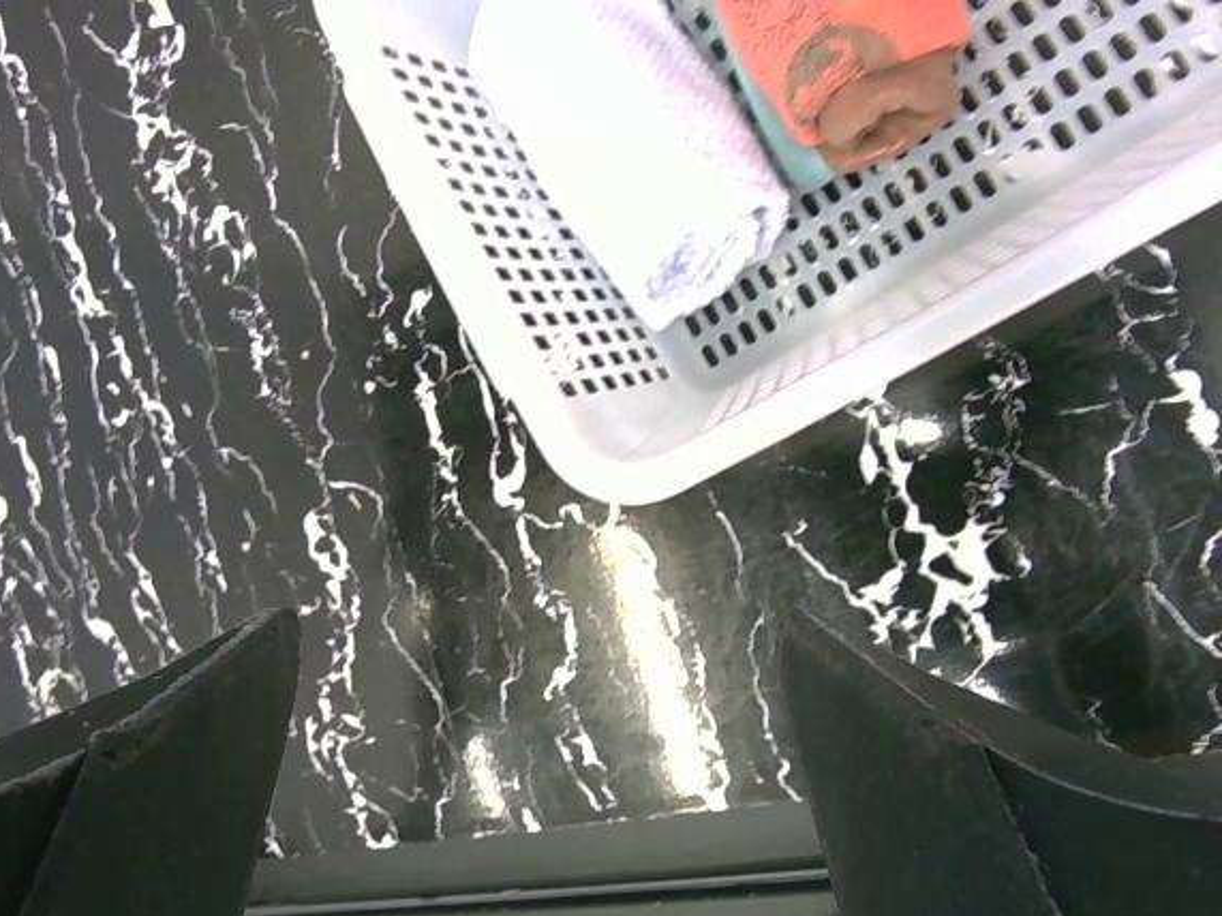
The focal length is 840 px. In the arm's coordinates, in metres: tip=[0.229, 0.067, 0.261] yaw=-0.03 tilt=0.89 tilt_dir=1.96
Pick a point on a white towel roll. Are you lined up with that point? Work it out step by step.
White towel roll: pixel (638, 144)
Spot straight below the gripper: (798, 524)
Gap right in the image ≈ -0.050 m
Gap up in the image ≈ 0.151 m
Image right, in the arm's axes = (cos(yaw), sin(yaw)) = (cos(-0.03), sin(-0.03)) = (1.000, -0.030)
Image up, in the arm's axes = (-sin(yaw), cos(yaw)) = (0.030, 1.000)
Move = gap right · image right + gap up · image up = -0.050 · (1.000, -0.030) + 0.151 · (0.030, 1.000) = (-0.045, 0.152) m
New position = tip + move = (0.229, 0.067) + (-0.045, 0.152) = (0.184, 0.219) m
Length of the move = √((-0.045)² + 0.152²) = 0.159 m
Lined up (within 0.02 m)? 0.159 ≥ 0.02, so no
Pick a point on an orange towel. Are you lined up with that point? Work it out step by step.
Orange towel: pixel (859, 73)
Spot straight below the gripper: (798, 524)
Gap right in the image ≈ 0.031 m
Gap up in the image ≈ 0.160 m
Image right, in the arm's axes = (cos(yaw), sin(yaw)) = (cos(-0.03), sin(-0.03)) = (1.000, -0.030)
Image up, in the arm's axes = (-sin(yaw), cos(yaw)) = (0.030, 1.000)
Move = gap right · image right + gap up · image up = 0.031 · (1.000, -0.030) + 0.160 · (0.030, 1.000) = (0.036, 0.159) m
New position = tip + move = (0.229, 0.067) + (0.036, 0.159) = (0.265, 0.226) m
Length of the move = √(0.036² + 0.159²) = 0.163 m
Lined up (within 0.02 m)? 0.163 ≥ 0.02, so no
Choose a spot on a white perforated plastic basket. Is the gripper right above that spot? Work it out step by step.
White perforated plastic basket: pixel (1081, 150)
Spot straight below the gripper: (798, 524)
Gap right in the image ≈ 0.102 m
Gap up in the image ≈ 0.142 m
Image right, in the arm's axes = (cos(yaw), sin(yaw)) = (cos(-0.03), sin(-0.03)) = (1.000, -0.030)
Image up, in the arm's axes = (-sin(yaw), cos(yaw)) = (0.030, 1.000)
Move = gap right · image right + gap up · image up = 0.102 · (1.000, -0.030) + 0.142 · (0.030, 1.000) = (0.106, 0.139) m
New position = tip + move = (0.229, 0.067) + (0.106, 0.139) = (0.335, 0.206) m
Length of the move = √(0.106² + 0.139²) = 0.175 m
Lined up (within 0.02 m)? 0.175 ≥ 0.02, so no
